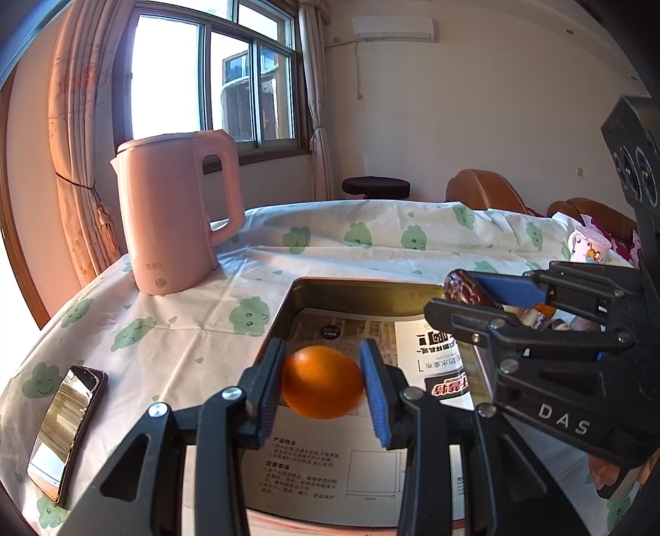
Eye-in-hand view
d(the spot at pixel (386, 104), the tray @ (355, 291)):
248 centimeters
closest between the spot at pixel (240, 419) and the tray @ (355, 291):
The spot at pixel (240, 419)
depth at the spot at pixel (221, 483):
4 centimeters
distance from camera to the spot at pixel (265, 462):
13 centimeters
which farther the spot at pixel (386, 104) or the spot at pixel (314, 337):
The spot at pixel (386, 104)
